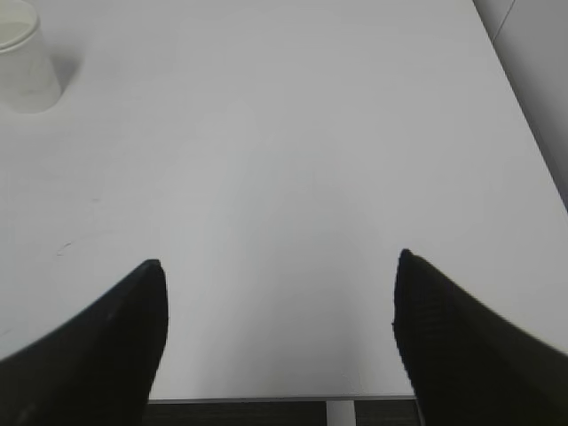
How far from the camera would you say the surface at (516, 76) is? -> 21.3 inches.
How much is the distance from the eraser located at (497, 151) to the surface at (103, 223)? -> The camera can't see the eraser from here.
Give a pixel on the cup, and its distance along the optical axis in inches. -> (26, 58), 15.8 inches
